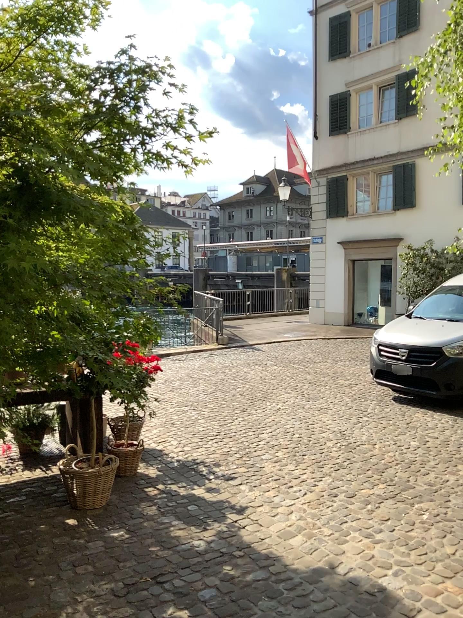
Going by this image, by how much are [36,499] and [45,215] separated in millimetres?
2608

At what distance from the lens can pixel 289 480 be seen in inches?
161

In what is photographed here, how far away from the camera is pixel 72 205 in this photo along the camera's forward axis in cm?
195

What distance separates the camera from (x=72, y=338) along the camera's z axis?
2.57 m

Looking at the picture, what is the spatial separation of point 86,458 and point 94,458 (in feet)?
0.30

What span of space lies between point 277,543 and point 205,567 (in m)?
0.51

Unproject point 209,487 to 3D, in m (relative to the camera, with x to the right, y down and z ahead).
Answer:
(-0.18, 1.42, 4.03)

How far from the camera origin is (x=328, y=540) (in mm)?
3072

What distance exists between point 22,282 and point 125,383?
33.6 inches

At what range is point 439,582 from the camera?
2.62 metres

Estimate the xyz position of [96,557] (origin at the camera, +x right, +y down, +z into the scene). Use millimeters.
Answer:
(-773, 1422, 2910)

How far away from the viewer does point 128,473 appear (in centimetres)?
428

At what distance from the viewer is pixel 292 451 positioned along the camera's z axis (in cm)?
483

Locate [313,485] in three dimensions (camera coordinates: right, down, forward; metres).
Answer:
(0.63, 1.38, 3.96)

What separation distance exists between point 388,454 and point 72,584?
116 inches

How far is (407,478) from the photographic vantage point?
4043 mm

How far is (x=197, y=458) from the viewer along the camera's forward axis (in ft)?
15.6
